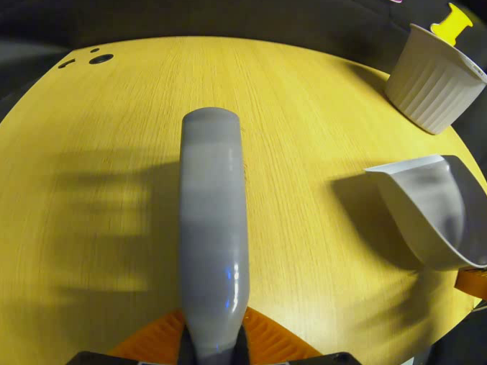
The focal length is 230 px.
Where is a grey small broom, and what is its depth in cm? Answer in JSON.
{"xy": [211, 213], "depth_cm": 11.0}
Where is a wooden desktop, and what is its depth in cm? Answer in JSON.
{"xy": [80, 227], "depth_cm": 18.1}
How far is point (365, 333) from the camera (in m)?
0.146
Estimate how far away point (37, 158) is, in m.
0.214
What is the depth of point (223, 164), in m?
0.118
